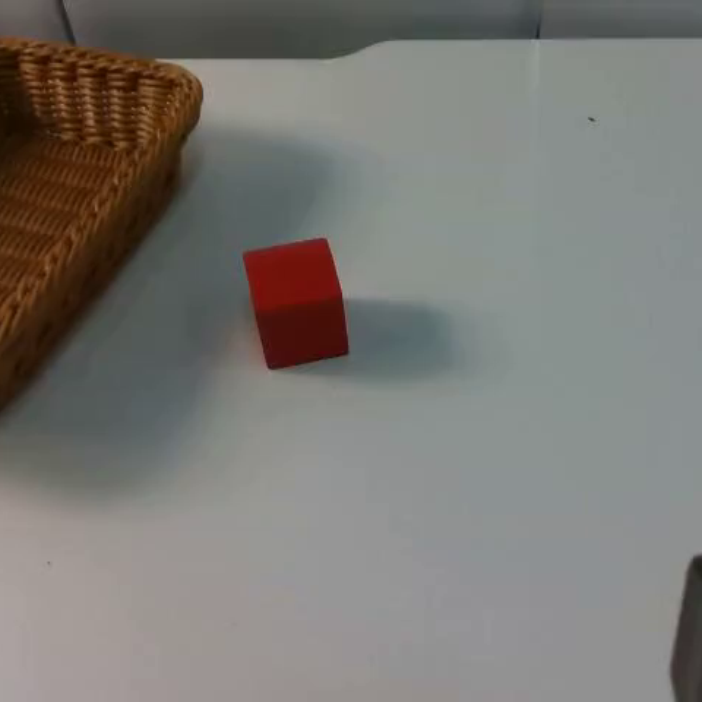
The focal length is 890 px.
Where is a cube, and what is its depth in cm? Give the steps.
Location: (297, 303)
Edge pixels: (286, 244), (309, 362)
Span in pixels = √((309 − 286)² + (362 − 244)²) = 120 px
Real span ≈ 6.8 cm
Depth = focal length × real span / span in pixels = 890 × 6.8 / 120 = 50.4 cm
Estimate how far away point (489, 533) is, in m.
0.44
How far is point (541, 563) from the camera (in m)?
0.43
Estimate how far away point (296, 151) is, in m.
0.64
